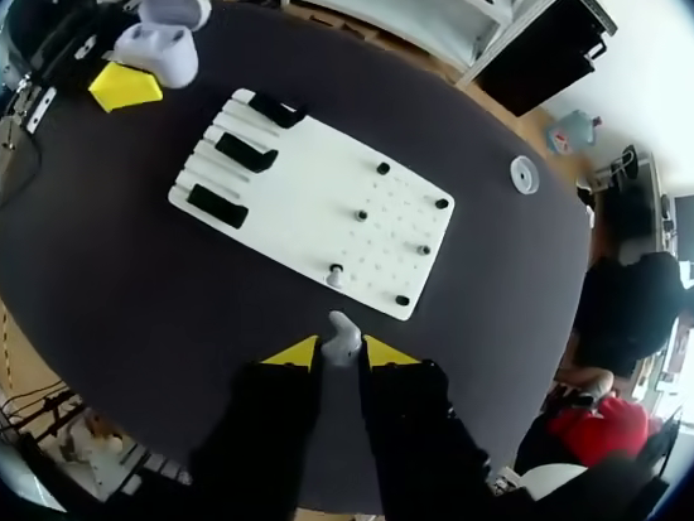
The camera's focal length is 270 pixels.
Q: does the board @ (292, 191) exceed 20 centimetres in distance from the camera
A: Yes.
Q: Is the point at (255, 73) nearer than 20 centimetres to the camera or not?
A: No.
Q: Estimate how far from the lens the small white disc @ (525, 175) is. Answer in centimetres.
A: 34.5 centimetres or so.
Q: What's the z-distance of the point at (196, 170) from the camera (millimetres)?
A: It's about 241 millimetres away.
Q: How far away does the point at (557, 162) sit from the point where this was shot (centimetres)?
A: Close to 138.7 centimetres.
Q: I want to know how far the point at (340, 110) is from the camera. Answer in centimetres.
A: It's roughly 28.3 centimetres from the lens.
